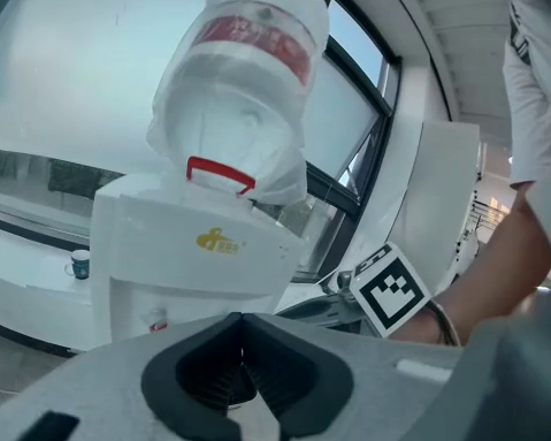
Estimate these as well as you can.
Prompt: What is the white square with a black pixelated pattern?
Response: It is a fiducial marker.

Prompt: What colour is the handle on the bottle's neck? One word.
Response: Red

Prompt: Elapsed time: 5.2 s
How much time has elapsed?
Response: The elapsed time is 5.2 s.

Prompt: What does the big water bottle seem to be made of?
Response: Clear plastic

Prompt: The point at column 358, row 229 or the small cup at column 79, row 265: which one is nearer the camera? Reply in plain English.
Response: Should be the small cup at column 79, row 265.

